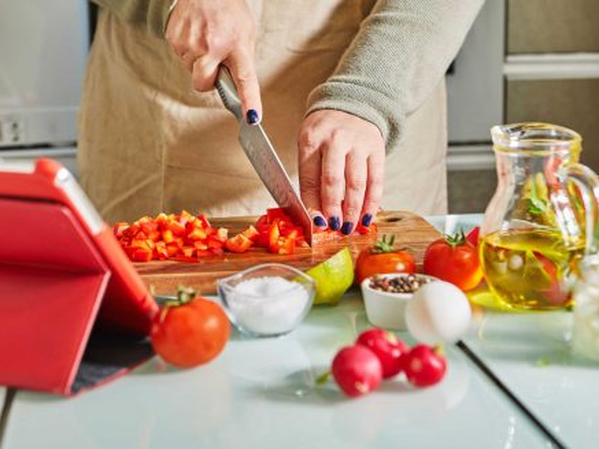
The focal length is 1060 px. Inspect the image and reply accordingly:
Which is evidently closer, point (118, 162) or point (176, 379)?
point (176, 379)

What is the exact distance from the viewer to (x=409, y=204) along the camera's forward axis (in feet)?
6.75

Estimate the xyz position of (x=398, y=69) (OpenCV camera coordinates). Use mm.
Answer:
(161, -253, 1720)

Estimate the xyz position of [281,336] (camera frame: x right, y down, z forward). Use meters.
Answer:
(-0.02, 0.12, 1.16)

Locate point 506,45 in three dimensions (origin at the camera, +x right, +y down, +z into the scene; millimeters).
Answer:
(542, -468, 2766)

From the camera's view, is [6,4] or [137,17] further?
[6,4]

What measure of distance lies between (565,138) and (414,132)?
32.8 inches

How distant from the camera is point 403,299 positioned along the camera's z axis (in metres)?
1.15

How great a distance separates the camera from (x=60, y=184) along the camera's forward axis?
0.93 m

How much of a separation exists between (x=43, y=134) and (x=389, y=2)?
4.00 feet

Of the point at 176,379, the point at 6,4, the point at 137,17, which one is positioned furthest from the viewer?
the point at 6,4

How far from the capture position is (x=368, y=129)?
5.34 feet

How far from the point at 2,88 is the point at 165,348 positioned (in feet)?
5.85

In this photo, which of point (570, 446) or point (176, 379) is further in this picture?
point (176, 379)

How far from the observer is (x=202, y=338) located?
1.04 meters

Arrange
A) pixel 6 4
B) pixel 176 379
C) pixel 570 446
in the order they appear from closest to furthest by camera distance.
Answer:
pixel 570 446
pixel 176 379
pixel 6 4

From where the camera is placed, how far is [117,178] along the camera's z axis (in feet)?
6.82

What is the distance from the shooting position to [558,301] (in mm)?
1212

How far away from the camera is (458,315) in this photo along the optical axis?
1.08 metres

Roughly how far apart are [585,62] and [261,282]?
6.25ft

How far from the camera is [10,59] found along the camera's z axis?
2629 mm

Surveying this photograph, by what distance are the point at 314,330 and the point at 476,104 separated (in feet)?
5.58

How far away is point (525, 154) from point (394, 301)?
9.0 inches
